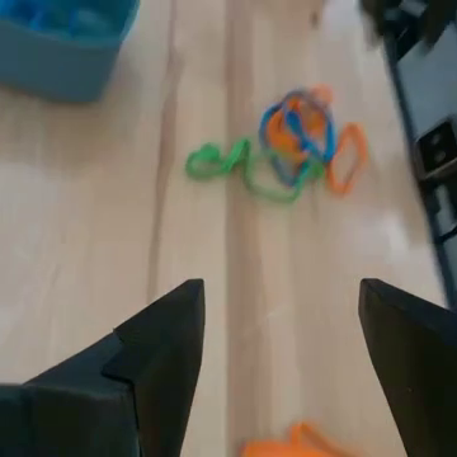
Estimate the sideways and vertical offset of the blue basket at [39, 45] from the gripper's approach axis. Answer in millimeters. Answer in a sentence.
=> In gripper coordinates, pointing the fingers straight at the blue basket at [39, 45] calls for a shift of 114 mm left and 74 mm up.
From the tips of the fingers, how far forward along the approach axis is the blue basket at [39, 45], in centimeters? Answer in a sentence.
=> The remaining forward travel before the fingers are even with the blue basket at [39, 45] is 13.0 cm.
